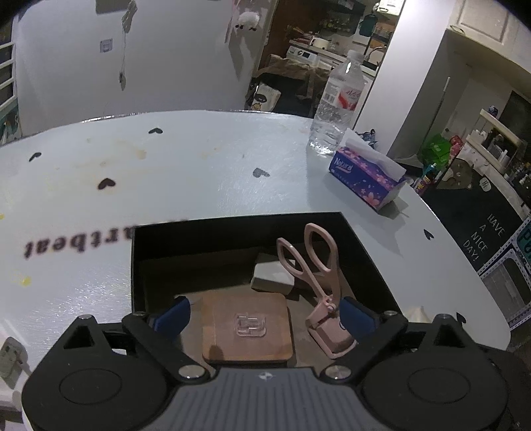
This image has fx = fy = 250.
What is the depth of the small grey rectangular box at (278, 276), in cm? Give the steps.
Actual size ≈ 3.9 cm
Opposite edges: (253, 270), (294, 280)
Apparent size = √((294 − 253)² + (280 − 270)²) = 42 px
Depth = focal length × actual size / apparent size = 250 × 3.9 / 42 = 23.2 cm
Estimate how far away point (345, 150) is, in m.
0.381
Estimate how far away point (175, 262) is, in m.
0.214
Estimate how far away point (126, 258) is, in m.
0.224
